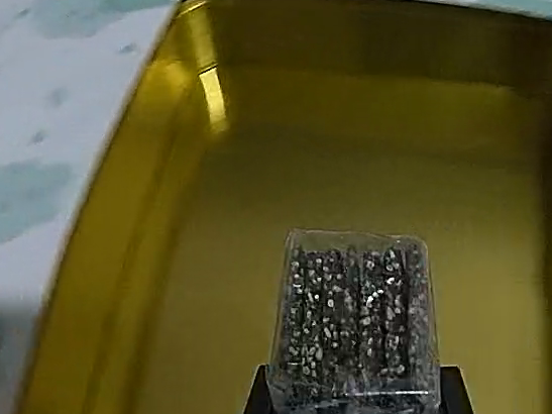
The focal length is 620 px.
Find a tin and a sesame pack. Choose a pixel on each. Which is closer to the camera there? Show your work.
Tin: pixel (160, 187), depth ≈ 24.8 cm
Sesame pack: pixel (357, 348), depth ≈ 9.9 cm
Compare the depths: 9.9 < 24.8
Answer: sesame pack
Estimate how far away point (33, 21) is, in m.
0.318
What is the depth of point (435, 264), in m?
0.237
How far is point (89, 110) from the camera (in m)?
0.279
